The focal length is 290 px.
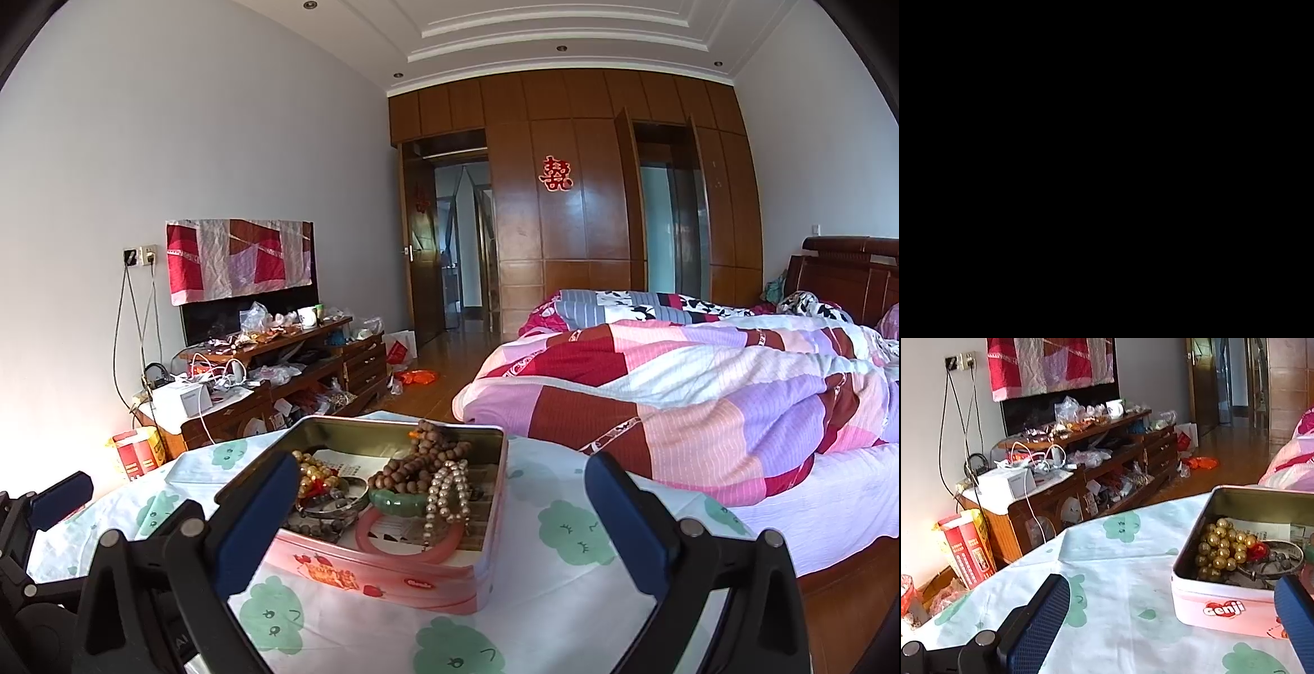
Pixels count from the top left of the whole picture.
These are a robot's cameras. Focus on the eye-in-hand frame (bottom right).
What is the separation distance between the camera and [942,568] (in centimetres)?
127.5

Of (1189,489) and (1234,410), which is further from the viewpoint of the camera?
(1234,410)

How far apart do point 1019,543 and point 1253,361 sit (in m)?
3.71

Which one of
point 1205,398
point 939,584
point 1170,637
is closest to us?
point 1170,637

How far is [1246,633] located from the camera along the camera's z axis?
0.18m

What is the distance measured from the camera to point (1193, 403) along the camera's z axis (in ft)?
9.47

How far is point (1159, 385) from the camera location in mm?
2433

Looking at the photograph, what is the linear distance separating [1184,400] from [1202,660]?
119.33 inches

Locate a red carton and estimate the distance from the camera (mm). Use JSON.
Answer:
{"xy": [966, 546], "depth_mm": 1148}

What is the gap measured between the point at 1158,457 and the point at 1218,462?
2.348 ft

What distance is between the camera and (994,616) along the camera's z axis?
0.766 ft

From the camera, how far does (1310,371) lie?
205.4 centimetres

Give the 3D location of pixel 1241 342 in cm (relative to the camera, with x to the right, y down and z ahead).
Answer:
(171.9, -225.8, 321.7)

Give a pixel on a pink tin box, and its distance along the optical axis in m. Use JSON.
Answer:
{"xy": [1225, 610], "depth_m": 0.177}

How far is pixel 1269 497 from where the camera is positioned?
0.27 meters

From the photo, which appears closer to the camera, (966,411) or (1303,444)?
(1303,444)

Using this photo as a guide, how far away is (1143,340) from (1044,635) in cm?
255.2

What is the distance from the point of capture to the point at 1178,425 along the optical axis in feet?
8.96

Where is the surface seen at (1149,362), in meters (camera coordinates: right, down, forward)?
(0.317, -1.233, 2.288)

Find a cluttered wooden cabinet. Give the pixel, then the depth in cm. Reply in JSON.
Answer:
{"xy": [1082, 475], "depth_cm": 135.3}
